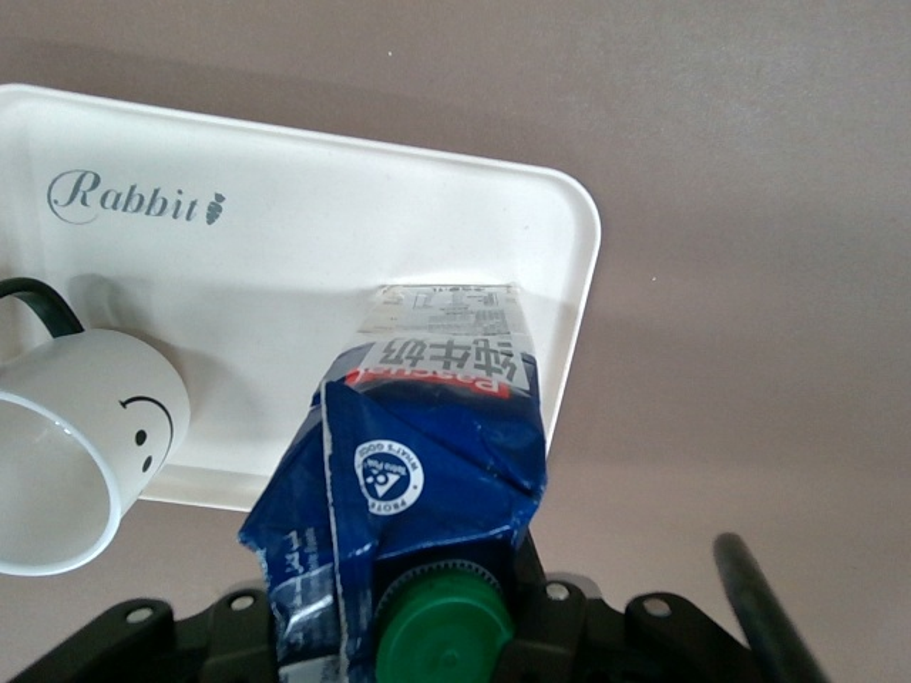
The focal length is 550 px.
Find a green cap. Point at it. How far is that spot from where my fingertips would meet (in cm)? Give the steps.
Where the fingertips would meet: pixel (422, 544), depth ≈ 16.4 cm
Green cap: pixel (444, 629), depth ≈ 10.6 cm
Forward = object depth - fingertip depth = 10.6 - 16.4 = -5.8 cm
Right of the fingertips ≈ 0.8 cm
Down from the fingertips ≈ -0.4 cm
Distance = √(forward² + right² + down²) = √((-5.8)² + 0.8² + (-0.4)²) = 5.9 cm
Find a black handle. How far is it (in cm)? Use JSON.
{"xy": [39, 295], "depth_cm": 25.6}
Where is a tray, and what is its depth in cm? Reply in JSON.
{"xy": [238, 245], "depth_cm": 27.9}
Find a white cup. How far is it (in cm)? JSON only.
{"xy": [93, 401], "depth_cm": 23.4}
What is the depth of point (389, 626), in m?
0.109
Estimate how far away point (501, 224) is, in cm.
27.7
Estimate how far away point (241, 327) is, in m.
0.295
